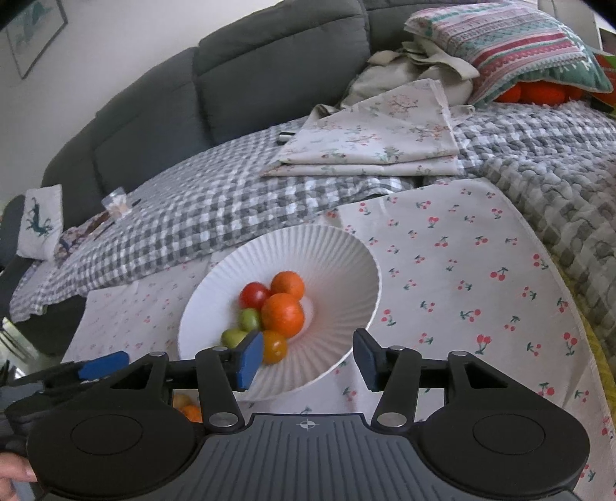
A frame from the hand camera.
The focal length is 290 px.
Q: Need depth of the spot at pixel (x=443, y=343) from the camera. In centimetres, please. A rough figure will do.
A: 21 centimetres
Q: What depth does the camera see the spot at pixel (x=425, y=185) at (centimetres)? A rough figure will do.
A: 35 centimetres
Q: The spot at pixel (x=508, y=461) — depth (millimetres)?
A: 35 millimetres
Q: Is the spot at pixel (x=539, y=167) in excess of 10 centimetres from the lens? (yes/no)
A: yes
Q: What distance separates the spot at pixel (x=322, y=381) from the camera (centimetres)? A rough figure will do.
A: 23 centimetres
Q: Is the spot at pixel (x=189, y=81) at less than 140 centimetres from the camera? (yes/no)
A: yes
